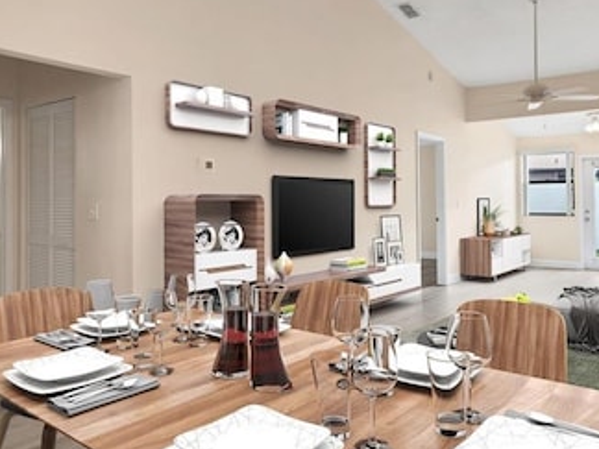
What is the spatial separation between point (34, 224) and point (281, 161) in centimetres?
216

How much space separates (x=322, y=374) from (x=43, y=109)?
406 centimetres

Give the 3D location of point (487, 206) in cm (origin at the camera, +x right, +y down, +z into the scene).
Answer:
(311, -31, 889)

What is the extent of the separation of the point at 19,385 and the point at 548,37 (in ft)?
21.7

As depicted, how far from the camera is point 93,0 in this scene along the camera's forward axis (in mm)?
3450

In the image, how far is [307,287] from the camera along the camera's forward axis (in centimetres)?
247

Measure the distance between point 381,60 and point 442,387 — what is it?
5.46 meters

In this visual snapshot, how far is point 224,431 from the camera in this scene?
3.40ft

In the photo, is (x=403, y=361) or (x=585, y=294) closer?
(x=403, y=361)

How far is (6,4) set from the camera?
10.0 feet

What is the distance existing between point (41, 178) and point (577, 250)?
863 cm

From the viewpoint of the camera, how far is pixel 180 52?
157 inches

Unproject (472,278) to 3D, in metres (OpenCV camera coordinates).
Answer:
(2.65, 0.82, 8.25)

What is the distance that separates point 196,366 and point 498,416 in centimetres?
82

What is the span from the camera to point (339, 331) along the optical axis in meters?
1.33

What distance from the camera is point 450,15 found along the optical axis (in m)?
6.08

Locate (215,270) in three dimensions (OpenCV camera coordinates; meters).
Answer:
(-0.61, 0.34, 3.97)

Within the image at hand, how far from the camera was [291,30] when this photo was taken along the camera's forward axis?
195 inches

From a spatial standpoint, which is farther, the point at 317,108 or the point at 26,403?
the point at 317,108

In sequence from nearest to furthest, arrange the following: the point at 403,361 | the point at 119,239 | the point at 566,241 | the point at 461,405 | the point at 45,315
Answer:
the point at 461,405 → the point at 403,361 → the point at 45,315 → the point at 119,239 → the point at 566,241

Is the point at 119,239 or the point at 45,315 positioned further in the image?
the point at 119,239

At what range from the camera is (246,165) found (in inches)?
179

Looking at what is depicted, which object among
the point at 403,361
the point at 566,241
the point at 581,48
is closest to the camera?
the point at 403,361
